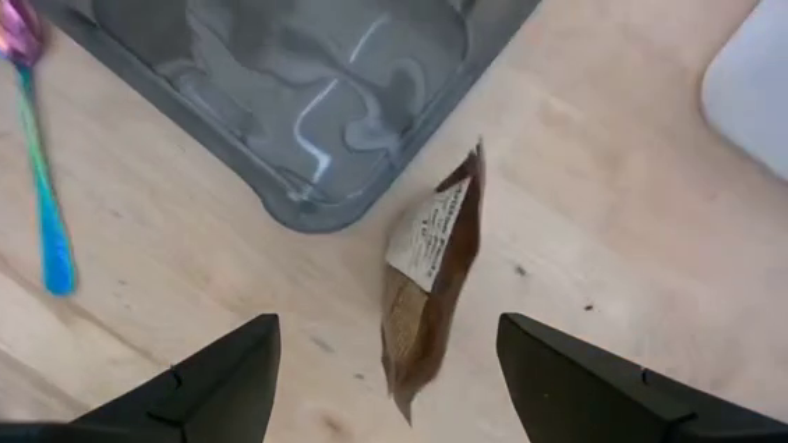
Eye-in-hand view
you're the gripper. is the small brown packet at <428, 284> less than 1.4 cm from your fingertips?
nope
